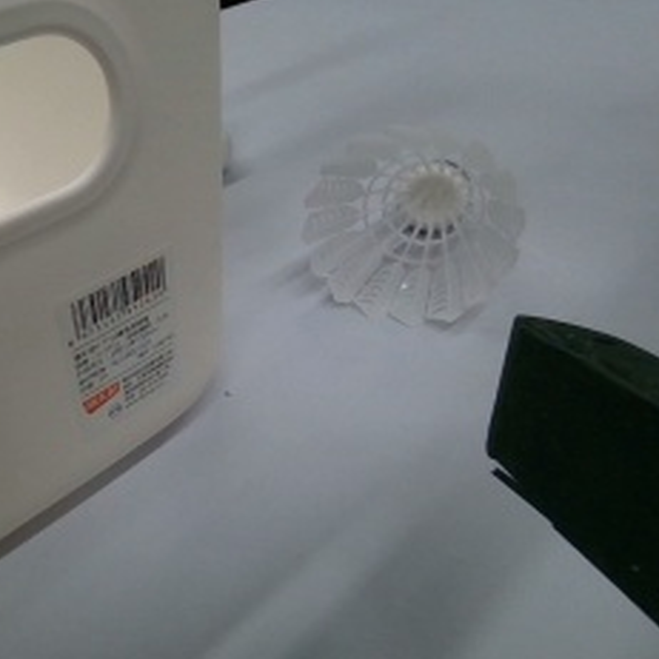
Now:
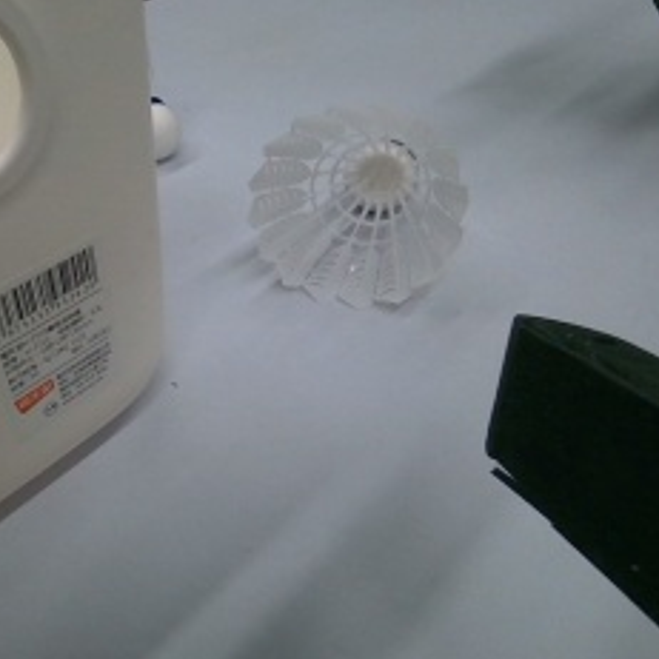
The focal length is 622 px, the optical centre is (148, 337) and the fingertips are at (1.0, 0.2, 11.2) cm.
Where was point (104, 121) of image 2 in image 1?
[183, 134]
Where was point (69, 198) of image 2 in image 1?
[147, 208]
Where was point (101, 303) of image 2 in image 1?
[167, 311]
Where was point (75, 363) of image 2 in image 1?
[140, 368]
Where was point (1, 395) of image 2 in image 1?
[71, 395]
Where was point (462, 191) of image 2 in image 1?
[518, 212]
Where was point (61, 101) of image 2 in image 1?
[146, 114]
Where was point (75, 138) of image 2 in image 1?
[157, 150]
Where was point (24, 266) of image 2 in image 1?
[101, 273]
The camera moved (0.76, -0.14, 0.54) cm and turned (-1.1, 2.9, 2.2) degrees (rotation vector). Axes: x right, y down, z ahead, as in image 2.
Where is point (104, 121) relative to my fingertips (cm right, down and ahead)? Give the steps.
Same point in image 1: (183, 134)
Lens distortion: small
Without the rotation = (183, 134) rotated by (1.1, -2.9, -2.2) degrees = (144, 120)
Shift in x = 144 - 104 = 40 px
Pixels from centre = 144 - 148 = -4 px
Depth = (focal length * move right - pixels from centre * move ahead) / shift = (622 * 0.76 - (-4) * 0.54) / 40 = (472.72 - (-2.16)) / 40 = 474.88 / 40 = 11.9 cm
Right of the camera = (x - centre x) * depth / focal length = (104 - 148) * 11.9 / 622 = -0.8 cm
Down from the camera = (y - centre y) * depth / focal length = (121 - 337) * 11.9 / 622 = -4.1 cm
From the fingertips = (right, down, depth) - fingertips = (-0.8, -4.1, 11.9) - (1.0, 0.2, 11.2) = (-1.8, -4.3, 0.7) cm
Between the fingers? no
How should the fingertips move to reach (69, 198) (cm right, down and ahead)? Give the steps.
Same point in image 1: (147, 208)
Lens distortion: small
Without the rotation = (147, 208) rotated by (1.1, -2.9, -2.2) degrees = (110, 196)
Shift in x = 110 - 69 = 41 px
Pixels from centre = 110 - 148 = -38 px
Depth = (focal length * move right - pixels from centre * move ahead) / shift = (622 * 0.76 - (-38) * 0.54) / 41 = (472.72 - (-20.52)) / 41 = 493.24 / 41 = 12.0 cm
Right of the camera = (x - centre x) * depth / focal length = (69 - 148) * 12.0 / 622 = -1.5 cm
Down from the camera = (y - centre y) * depth / focal length = (198 - 337) * 12.0 / 622 = -2.7 cm
From the fingertips = (right, down, depth) - fingertips = (-1.5, -2.7, 12.0) - (1.0, 0.2, 11.2) = (-2.5, -2.9, 0.8) cm
Between the fingers? no
